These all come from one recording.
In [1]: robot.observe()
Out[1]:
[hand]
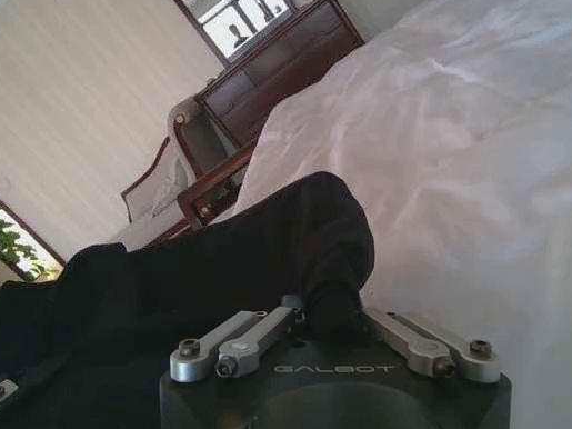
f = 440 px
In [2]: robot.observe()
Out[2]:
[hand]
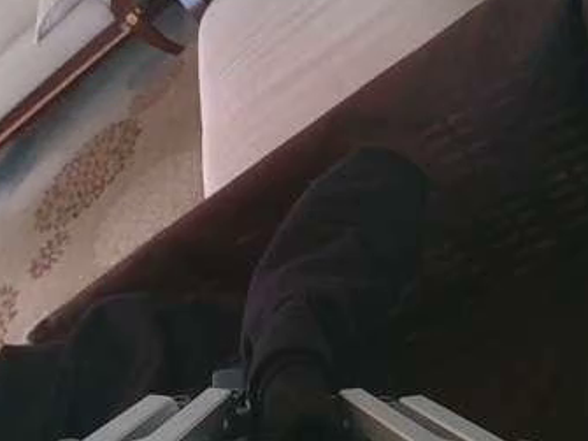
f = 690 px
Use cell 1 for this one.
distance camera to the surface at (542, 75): 17.6 in.
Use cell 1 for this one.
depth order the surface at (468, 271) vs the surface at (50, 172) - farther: The surface at (50, 172).
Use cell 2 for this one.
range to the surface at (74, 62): 106.6 in.
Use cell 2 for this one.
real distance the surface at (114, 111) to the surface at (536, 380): 101.5 in.
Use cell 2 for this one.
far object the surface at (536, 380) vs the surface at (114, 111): The surface at (114, 111).
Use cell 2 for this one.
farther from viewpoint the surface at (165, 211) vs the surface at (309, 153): The surface at (165, 211).
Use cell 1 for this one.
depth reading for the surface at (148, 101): 135.8 in.
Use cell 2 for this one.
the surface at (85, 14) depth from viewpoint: 103.3 in.
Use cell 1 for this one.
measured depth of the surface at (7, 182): 145.2 in.
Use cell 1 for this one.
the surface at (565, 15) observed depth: 20.6 in.
